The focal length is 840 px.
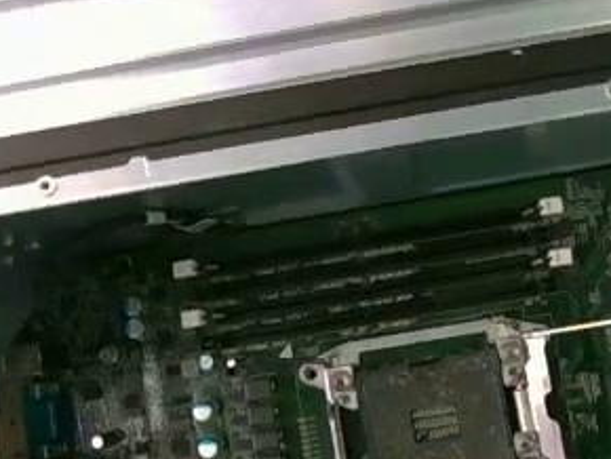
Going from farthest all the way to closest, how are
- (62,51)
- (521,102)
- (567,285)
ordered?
(62,51) → (567,285) → (521,102)

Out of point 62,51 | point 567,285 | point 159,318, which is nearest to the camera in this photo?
point 567,285

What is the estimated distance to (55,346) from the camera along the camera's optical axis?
358mm

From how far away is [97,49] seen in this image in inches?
15.59

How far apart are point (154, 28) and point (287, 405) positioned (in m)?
0.18

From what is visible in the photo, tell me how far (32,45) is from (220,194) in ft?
0.49

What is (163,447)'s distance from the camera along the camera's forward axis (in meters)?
0.35

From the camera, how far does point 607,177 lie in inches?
13.18

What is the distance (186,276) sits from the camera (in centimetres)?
33.8

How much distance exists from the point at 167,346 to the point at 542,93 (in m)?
0.21

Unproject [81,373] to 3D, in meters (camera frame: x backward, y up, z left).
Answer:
(-0.356, -0.060, 0.092)

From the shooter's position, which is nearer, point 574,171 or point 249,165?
point 249,165

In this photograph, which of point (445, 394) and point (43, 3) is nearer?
point (445, 394)

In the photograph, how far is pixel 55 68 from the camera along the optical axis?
0.40 m

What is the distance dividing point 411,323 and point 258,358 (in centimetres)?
6.5

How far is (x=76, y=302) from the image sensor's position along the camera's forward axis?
36.1cm

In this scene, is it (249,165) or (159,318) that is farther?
(159,318)

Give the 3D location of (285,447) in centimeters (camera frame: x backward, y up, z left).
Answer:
(-34.0, -8.9, 0.8)

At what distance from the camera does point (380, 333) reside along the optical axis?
34.0cm

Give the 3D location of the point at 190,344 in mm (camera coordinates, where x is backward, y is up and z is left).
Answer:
(-350, -47, 46)

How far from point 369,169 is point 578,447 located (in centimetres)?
14.7

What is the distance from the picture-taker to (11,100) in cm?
39.9

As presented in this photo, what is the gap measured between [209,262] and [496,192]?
12.1 centimetres
